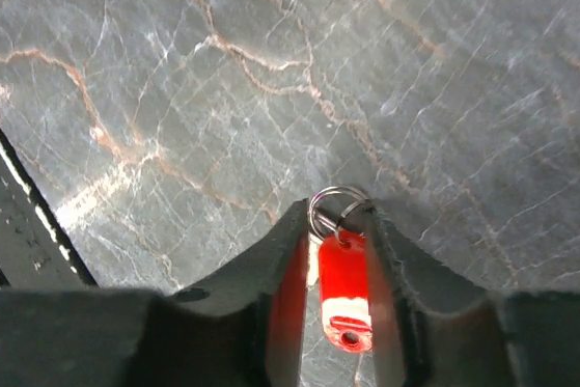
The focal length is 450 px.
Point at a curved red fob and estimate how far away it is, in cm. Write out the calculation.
Location: (341, 251)
Endpoints: (340, 231), (347, 351)
Span in the image = √((347 - 340)² + (351 - 231)²) = 120 px
Real span ≈ 4.1 cm
Distance = focal length · real span / span in the image = 450 · 4.1 / 120 = 15.4 cm
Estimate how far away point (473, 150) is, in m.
0.15
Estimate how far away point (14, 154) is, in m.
0.20
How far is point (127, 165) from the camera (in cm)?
18.2
